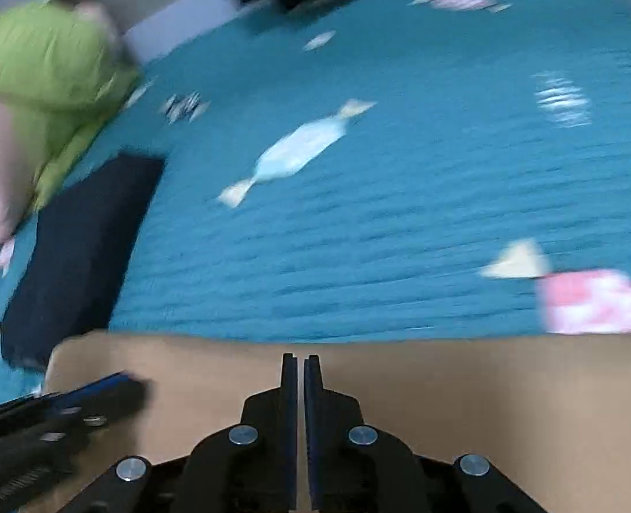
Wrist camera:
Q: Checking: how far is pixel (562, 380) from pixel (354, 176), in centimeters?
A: 23.9
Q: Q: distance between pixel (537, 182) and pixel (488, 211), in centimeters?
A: 5.4
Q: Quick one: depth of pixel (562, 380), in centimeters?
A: 14.2
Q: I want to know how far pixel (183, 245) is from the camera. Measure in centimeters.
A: 35.4
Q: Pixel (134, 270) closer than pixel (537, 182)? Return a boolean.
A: false
